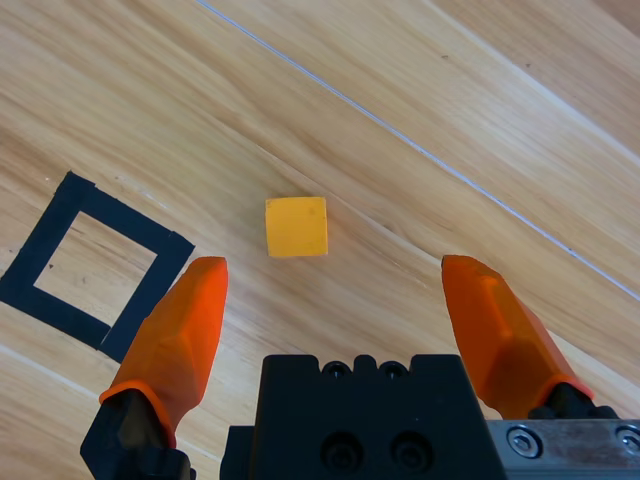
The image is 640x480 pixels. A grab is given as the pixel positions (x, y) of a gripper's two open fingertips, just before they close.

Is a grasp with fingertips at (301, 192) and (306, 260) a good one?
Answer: Yes

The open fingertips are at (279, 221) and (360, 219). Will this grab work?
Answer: No

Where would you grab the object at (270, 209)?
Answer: [[252, 228], [335, 226]]

